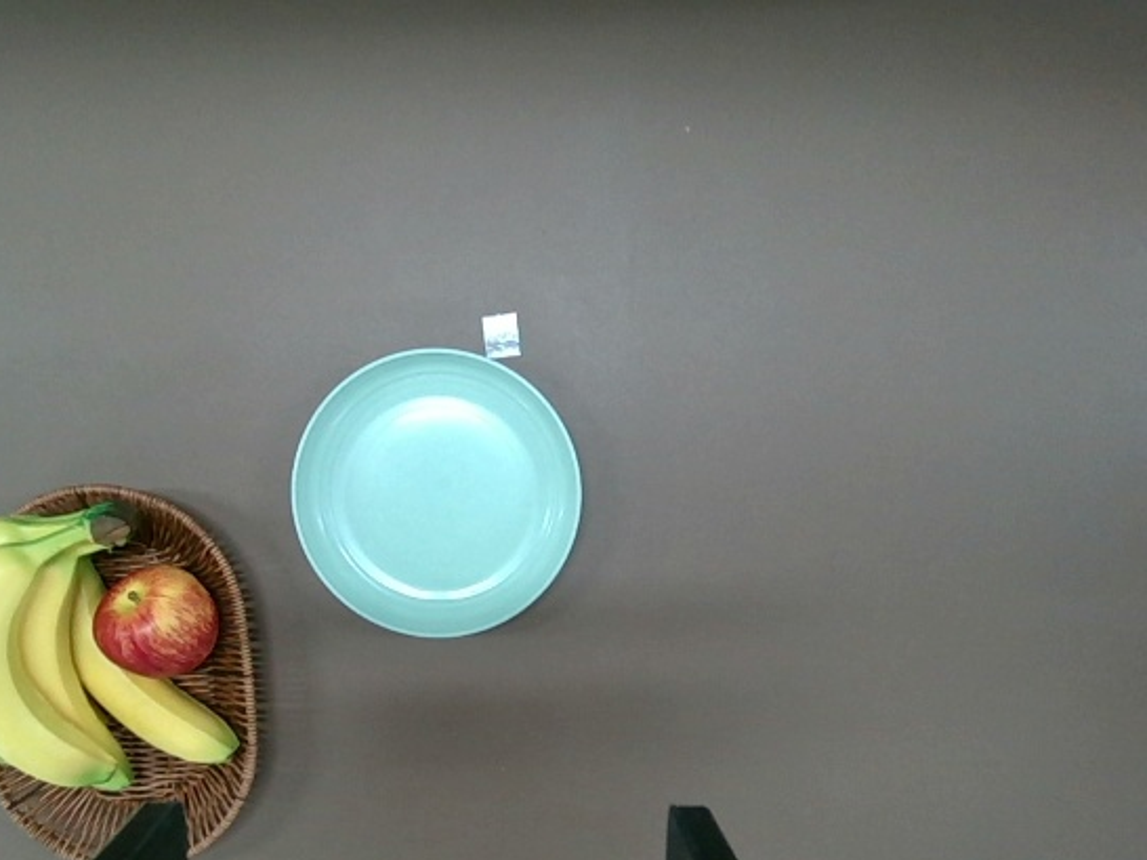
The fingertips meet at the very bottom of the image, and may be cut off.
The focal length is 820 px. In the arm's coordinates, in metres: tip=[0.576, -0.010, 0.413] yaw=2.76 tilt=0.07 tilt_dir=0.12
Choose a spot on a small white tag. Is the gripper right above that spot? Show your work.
Small white tag: at (501, 333)
Going straight down, the gripper lands at: (501, 531)
Error right in the picture ≈ 0.003 m
Error up in the picture ≈ 0.138 m
Picture right, in the arm's axes = (cos(yaw), sin(yaw)) = (cos(2.76), sin(2.76)) = (-0.928, 0.372)
Picture up, in the arm's axes = (-sin(yaw), cos(yaw)) = (-0.372, -0.928)
Move = error right · picture right + error up · picture up = 0.003 · (-0.928, 0.372) + 0.138 · (-0.372, -0.928) = (-0.054, -0.127) m
New position = tip + move = (0.576, -0.010) + (-0.054, -0.127) = (0.522, -0.137) m
Length of the move = √((-0.054)² + (-0.127)²) = 0.138 m
Lined up (within 0.02 m)? 0.138 ≥ 0.02, so no
